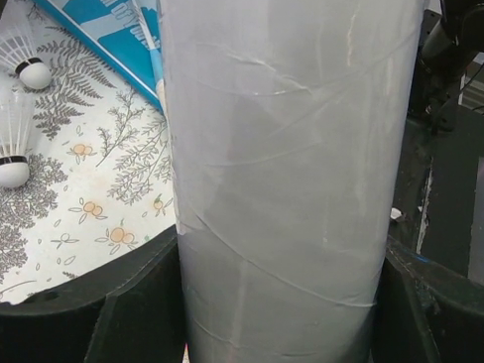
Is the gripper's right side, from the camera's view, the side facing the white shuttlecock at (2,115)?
no
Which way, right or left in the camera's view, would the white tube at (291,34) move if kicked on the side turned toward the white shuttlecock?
right
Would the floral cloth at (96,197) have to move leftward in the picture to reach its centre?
no
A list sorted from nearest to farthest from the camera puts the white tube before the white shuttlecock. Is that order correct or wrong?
correct
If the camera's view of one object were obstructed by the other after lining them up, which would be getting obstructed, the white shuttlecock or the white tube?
the white shuttlecock
